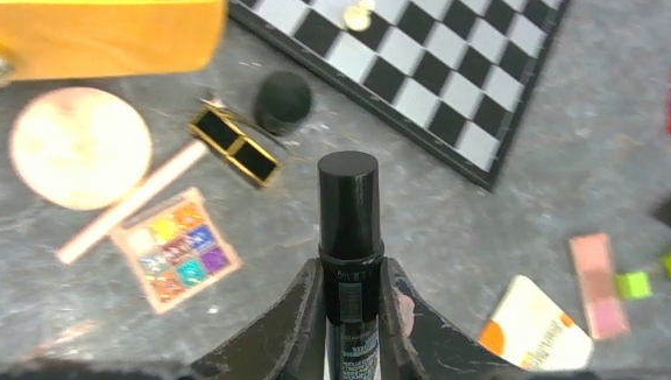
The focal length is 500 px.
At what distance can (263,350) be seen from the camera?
0.269ft

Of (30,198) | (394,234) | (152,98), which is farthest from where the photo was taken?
(394,234)

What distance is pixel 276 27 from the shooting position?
427 millimetres

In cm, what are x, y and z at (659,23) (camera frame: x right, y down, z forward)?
(41.2, -21.1, 62.3)

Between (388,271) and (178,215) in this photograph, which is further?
(178,215)

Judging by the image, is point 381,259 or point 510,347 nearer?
point 381,259

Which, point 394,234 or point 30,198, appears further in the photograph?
point 394,234

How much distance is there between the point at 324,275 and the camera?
133mm

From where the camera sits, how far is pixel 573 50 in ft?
1.84

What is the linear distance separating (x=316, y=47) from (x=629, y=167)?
38.2 centimetres

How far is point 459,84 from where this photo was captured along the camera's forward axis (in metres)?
0.47

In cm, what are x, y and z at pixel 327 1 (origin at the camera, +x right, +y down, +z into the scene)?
(-0.6, -16.5, 44.8)

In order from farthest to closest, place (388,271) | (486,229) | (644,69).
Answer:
(644,69) > (486,229) > (388,271)

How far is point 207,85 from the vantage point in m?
0.42

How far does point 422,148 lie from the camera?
471 mm

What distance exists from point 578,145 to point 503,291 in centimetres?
19.2

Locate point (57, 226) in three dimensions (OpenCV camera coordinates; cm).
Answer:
(-19.6, 2.6, 36.3)

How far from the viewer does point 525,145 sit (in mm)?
512

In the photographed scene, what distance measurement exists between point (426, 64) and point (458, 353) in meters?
0.42

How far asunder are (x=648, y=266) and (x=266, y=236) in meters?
0.42

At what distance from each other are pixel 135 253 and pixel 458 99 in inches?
12.14

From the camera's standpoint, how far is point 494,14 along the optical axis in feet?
1.66

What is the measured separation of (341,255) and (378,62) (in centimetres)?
34.8
